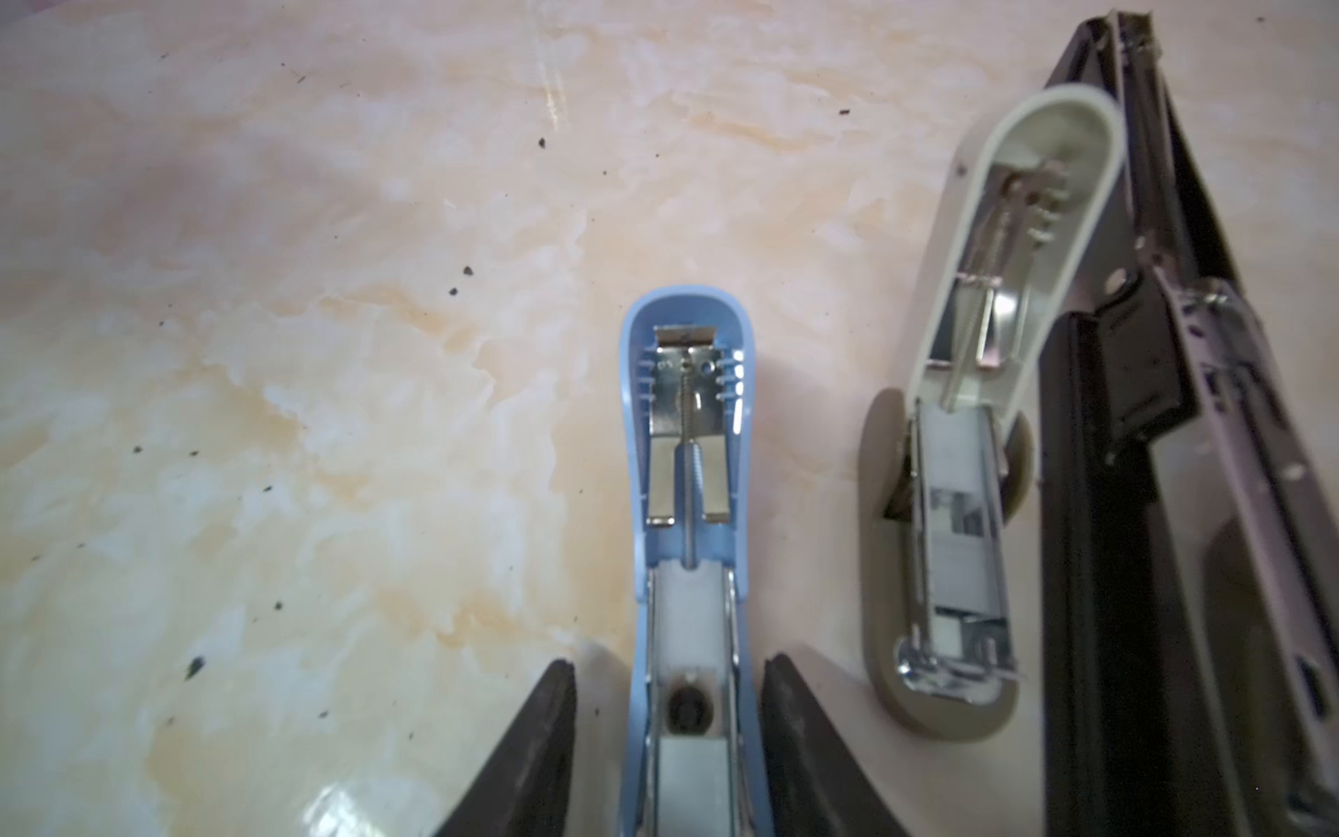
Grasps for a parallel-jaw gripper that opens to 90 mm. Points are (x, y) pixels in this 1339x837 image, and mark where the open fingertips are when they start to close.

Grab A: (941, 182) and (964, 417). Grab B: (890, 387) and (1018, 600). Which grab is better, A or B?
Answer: A

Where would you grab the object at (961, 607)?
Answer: [[833, 464], [1067, 499]]

